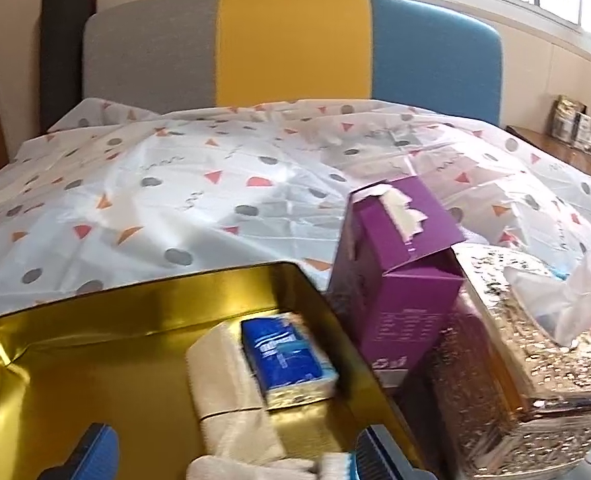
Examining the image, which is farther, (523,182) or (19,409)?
(523,182)

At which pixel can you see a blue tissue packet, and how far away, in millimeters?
(289, 364), 270 millimeters

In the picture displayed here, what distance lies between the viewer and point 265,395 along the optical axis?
0.26m

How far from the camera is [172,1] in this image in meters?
0.92

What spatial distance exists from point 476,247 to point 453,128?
0.60 metres

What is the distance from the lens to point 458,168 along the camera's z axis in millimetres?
652

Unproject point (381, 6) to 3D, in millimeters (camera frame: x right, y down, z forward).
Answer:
(240, -617, 918)

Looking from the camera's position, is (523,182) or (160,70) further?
(160,70)

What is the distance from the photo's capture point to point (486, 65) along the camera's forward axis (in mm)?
950

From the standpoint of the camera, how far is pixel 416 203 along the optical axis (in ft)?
0.90

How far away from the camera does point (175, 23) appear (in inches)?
36.08

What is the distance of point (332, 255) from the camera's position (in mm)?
457

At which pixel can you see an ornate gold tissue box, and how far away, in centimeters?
(523,380), 19.4 centimeters

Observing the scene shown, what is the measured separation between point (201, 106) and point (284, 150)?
0.34m

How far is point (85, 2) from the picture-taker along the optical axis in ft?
3.13

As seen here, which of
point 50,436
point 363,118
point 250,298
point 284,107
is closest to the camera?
point 50,436

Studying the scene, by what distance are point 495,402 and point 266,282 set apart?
0.689 feet

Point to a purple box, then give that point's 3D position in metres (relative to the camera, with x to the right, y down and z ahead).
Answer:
[398,281], at (0.061, 0.023, 0.232)

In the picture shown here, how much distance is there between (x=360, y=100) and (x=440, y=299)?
2.677 feet

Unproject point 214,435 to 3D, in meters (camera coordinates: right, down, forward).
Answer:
(-0.048, 0.118, 0.222)
